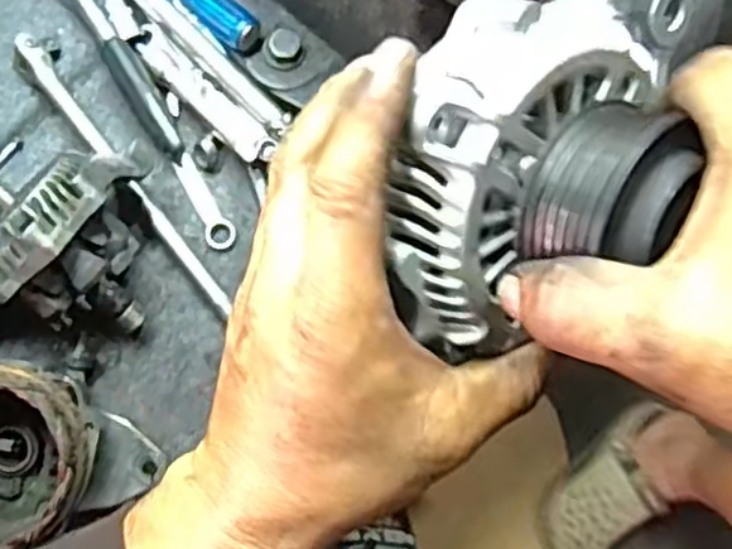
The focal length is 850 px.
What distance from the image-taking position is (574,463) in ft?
4.56

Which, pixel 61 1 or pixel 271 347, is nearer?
pixel 271 347

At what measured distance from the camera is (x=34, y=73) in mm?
610

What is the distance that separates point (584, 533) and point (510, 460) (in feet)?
0.47

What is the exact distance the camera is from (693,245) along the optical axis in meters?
0.25

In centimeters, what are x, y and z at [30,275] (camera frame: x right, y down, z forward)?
(-20.9, 0.1, 50.3)

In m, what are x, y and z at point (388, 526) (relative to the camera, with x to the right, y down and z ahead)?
(0.026, 0.377, 1.301)

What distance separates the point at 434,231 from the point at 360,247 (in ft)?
0.09

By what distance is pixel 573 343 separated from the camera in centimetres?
25.4

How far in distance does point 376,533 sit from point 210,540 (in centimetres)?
104.9

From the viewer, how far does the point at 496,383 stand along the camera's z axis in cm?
30.5

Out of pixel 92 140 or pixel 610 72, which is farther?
pixel 92 140

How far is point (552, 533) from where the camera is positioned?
1351 mm

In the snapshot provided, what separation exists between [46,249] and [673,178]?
36.4 cm

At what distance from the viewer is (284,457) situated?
0.28m

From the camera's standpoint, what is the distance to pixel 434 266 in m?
0.29

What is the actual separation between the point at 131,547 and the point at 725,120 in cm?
23.3

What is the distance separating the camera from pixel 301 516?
29.0 centimetres

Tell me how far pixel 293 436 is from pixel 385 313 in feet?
0.17

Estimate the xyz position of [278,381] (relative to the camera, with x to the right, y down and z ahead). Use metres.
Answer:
(-0.030, 0.035, 0.280)
